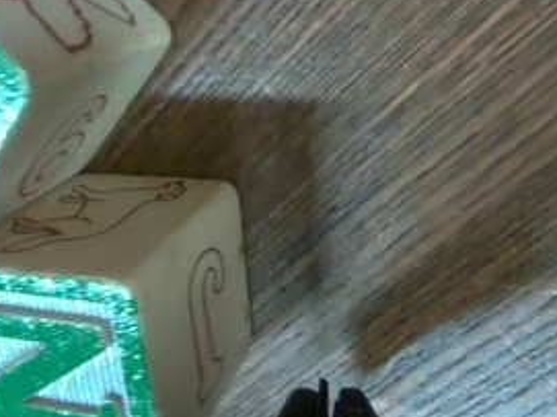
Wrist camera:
camera to the point at (216, 42) distance pls
around 90 millimeters

How far away does the point at (393, 329) sit from the point where this was shot?
around 99 millimeters

As seen in the photo, which lies farther from the camera: the point at (403, 315) or the point at (112, 331)?
the point at (403, 315)

Range to the point at (370, 148)?
around 89 millimeters

From where this photo was taken, how far away is the point at (216, 226)?
around 92 millimeters

How far is the point at (358, 342) from where the picture was taken?
around 102 millimeters

From the point at (216, 226), how far is the point at (403, 315)?
around 30 millimeters

